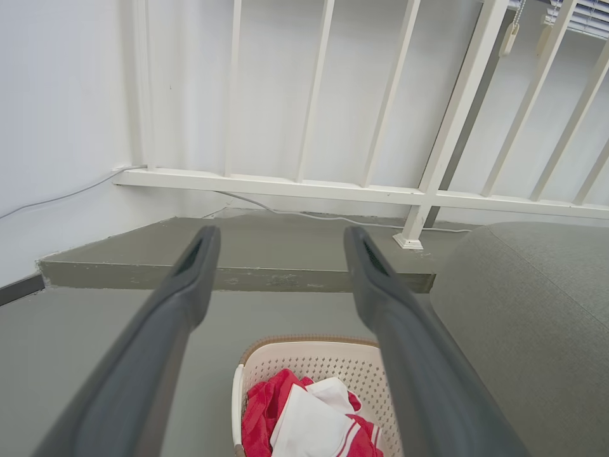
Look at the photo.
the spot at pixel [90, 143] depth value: 24.5 inches
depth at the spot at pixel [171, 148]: 31.8 inches
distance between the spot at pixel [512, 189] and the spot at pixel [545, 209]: 5.0 inches
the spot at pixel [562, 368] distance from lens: 17.7 inches
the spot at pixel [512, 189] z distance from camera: 44.3 inches
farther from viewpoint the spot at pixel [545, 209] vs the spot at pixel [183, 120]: the spot at pixel [545, 209]
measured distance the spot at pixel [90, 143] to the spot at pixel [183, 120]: 9.9 inches
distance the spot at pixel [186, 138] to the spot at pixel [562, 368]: 35.8 inches
